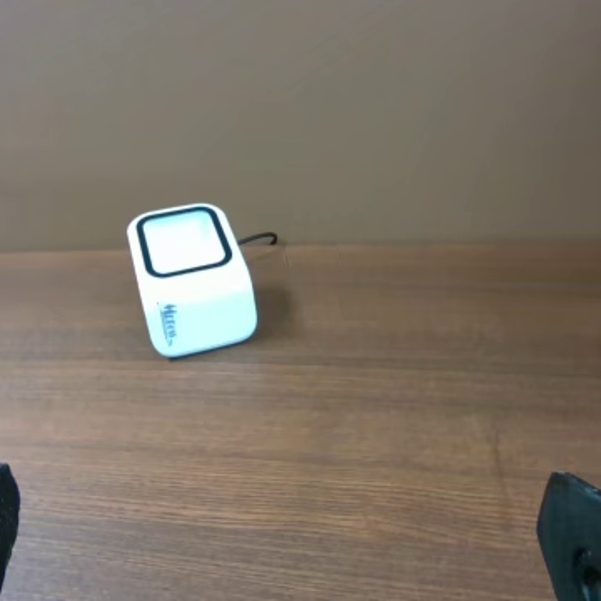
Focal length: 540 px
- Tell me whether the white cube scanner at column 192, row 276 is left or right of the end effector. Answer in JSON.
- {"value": "left"}
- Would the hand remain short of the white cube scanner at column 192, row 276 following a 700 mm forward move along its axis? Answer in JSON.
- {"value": false}
